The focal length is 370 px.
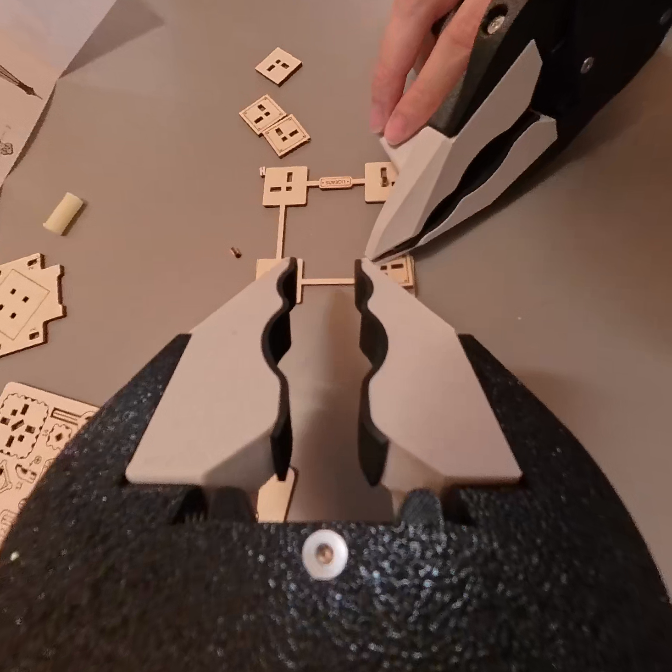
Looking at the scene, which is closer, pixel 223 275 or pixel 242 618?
pixel 242 618

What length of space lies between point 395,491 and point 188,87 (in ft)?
0.905

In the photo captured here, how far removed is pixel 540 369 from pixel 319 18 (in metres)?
0.263

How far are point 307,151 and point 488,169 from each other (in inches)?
4.22

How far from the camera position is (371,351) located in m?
0.107

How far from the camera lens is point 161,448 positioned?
2.73 inches

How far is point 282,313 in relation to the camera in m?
0.102

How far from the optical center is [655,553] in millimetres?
159

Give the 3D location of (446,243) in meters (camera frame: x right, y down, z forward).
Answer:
(0.059, -0.051, 0.194)

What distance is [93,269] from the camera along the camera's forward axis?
212 mm

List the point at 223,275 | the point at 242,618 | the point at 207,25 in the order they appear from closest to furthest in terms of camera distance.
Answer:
the point at 242,618, the point at 223,275, the point at 207,25

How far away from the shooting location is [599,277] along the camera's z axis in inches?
7.18

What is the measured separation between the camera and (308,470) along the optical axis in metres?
0.179

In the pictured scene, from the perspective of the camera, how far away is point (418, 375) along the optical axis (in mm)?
85

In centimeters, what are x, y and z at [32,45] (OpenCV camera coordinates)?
(-20.5, -19.8, 22.6)

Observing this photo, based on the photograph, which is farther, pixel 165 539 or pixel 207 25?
pixel 207 25

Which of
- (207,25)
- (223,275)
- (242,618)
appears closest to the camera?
(242,618)

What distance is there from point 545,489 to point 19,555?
8.1cm

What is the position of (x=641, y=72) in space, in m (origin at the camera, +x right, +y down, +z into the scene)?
(0.175, -0.152, 0.201)

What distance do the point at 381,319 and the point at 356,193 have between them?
5.11 inches

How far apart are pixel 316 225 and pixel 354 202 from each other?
0.026 meters

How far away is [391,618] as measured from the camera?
0.158 feet
